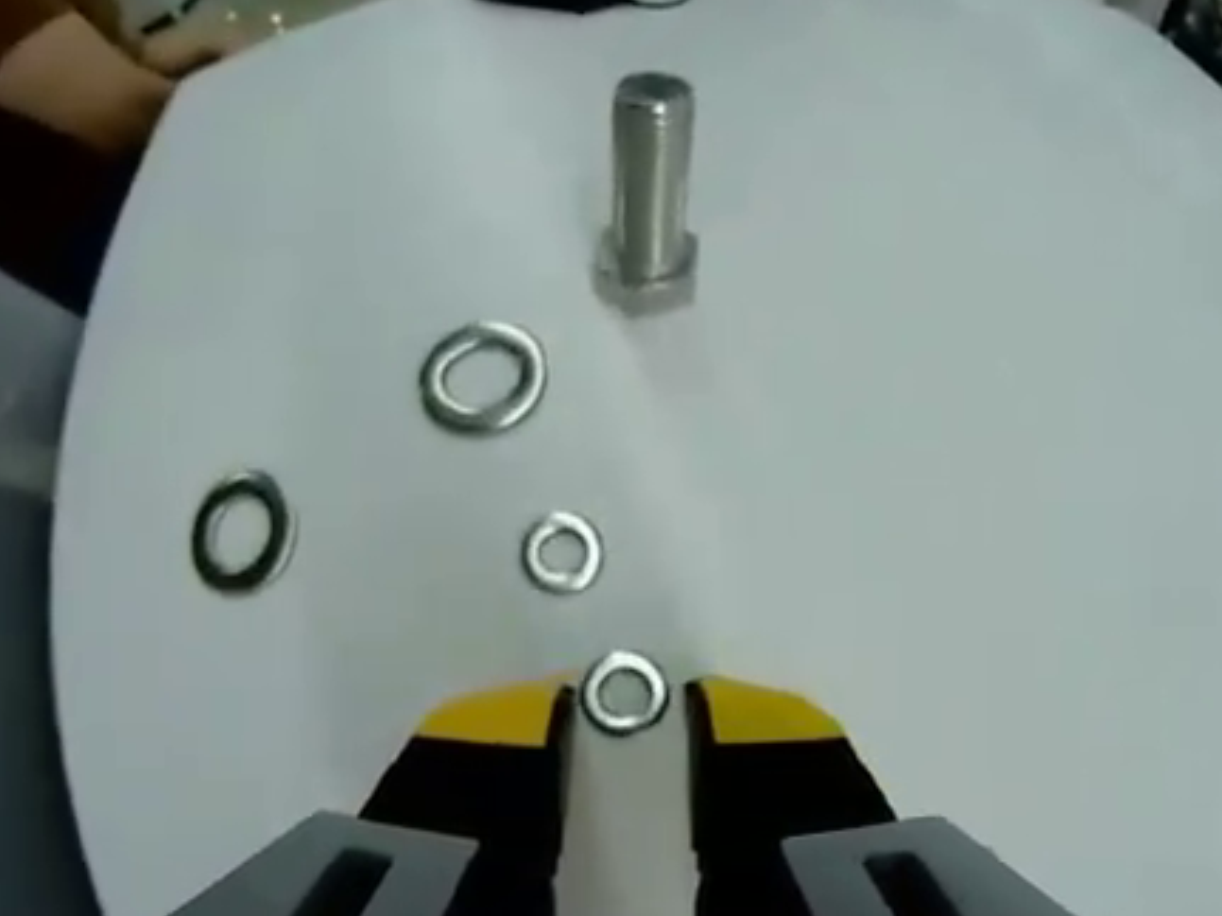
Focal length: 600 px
the small washer, width
In centimeters, please.
I'd estimate 1.9 centimeters.

How far would I have to move to get from the small washer @ (562, 551) to the bolt @ (647, 185) in a straight line, in centimeters?
That's roughly 9.1 centimeters.

From the camera, how far is the small washer, in centimeters?
13.9 centimeters from the camera.

How far is the bolt from me, looking through this camera, in centimeters?
It's about 14.0 centimeters away.

